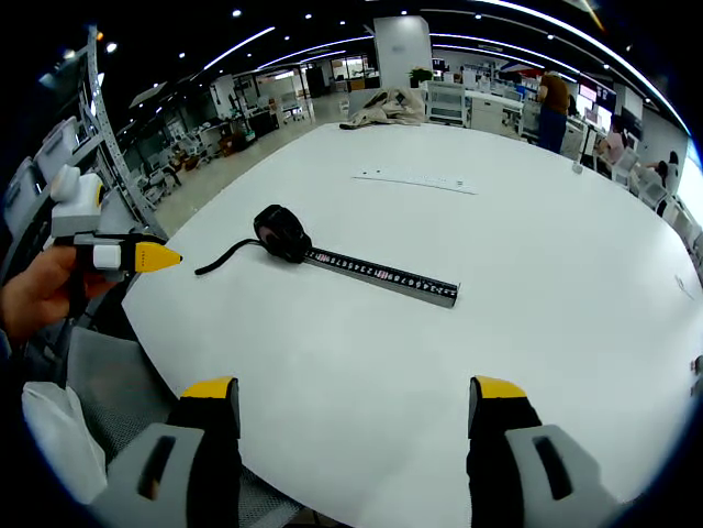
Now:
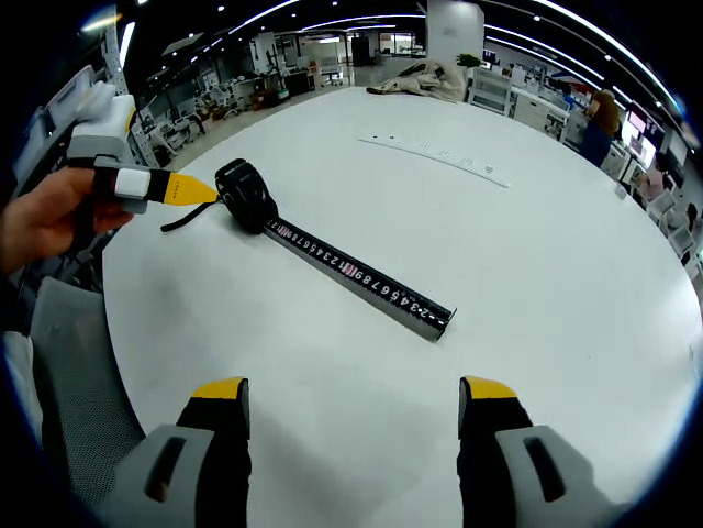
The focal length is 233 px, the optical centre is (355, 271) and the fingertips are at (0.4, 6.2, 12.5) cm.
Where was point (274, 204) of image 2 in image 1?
[308, 237]
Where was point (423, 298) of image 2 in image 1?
[437, 281]
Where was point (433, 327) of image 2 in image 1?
[449, 298]
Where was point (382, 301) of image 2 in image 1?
[410, 290]
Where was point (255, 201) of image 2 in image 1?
[296, 237]
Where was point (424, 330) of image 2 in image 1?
[442, 301]
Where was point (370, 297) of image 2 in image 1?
[401, 289]
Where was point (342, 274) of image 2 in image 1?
[378, 278]
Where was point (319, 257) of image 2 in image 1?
[357, 271]
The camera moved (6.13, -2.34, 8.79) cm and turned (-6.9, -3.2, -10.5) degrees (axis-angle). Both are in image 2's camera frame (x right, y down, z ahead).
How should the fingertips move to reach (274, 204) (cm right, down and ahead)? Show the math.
Same point in image 1: (308, 237)
Lens distortion: too large to triangulate
Depth ≈ 26.7 cm
Right of the camera ≈ -10.1 cm
Down from the camera ≈ -8.3 cm
Offset = (right, down, depth) - fingertips = (-10.1, -8.3, 26.7) - (0.4, 6.2, 12.5) = (-10.5, -14.5, 14.2) cm
Between the fingers? no
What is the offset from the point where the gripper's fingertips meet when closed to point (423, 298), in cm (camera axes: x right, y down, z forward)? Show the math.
Same point in image 1: (437, 281)
Lens distortion: small
With the camera's turn undone = (437, 281) rotated by (6.9, 3.2, 10.5) degrees = (451, 269)
Disparity in y = 269 - 298 = -29 px
Pixels from centre = 269 - 271 = -2 px
Depth = (focal length * move down - pixels from centre * move ahead) / disparity = (233 * (-2.34) - (-2) * 8.79) / (-29) = (-545.22 - (-17.58)) / (-29) = -527.64 / (-29) = 18.2 cm
Right of the camera ≈ 5.5 cm
Down from the camera ≈ 2.2 cm
Offset = (right, down, depth) - fingertips = (5.5, 2.2, 18.2) - (0.4, 6.2, 12.5) = (5.1, -4.0, 5.7) cm
Between the fingers? no
